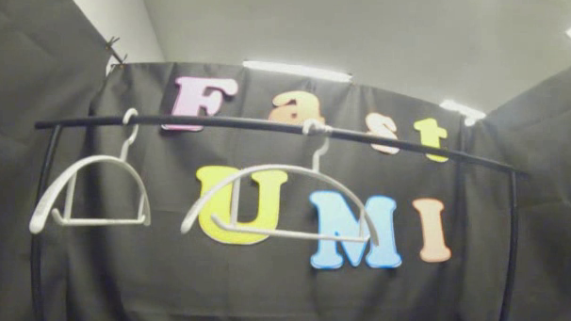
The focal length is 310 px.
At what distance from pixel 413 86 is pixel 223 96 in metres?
2.382

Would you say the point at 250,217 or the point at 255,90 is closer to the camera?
the point at 250,217

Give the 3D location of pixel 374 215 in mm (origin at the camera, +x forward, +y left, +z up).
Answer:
(1047, -326, -219)

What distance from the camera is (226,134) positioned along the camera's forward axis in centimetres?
116.5

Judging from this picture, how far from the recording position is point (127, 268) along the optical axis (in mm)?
774

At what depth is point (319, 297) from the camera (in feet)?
2.803

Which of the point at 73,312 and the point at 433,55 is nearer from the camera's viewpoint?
the point at 73,312

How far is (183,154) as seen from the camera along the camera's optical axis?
1079 mm

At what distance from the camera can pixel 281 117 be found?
1279 mm

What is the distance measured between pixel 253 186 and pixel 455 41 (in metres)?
2.325

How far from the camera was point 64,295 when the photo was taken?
0.733 meters

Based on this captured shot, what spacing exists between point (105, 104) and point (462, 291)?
70.75 inches

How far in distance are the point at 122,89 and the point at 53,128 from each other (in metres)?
0.923

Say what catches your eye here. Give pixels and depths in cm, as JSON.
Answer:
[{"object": "black rail", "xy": [265, 126], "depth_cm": 45.4}]

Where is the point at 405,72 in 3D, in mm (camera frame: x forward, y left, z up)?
(2781, -1168, 1074)

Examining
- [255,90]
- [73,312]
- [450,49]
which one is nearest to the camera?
[73,312]

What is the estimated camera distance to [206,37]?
110.52 inches

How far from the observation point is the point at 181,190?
3.312 ft
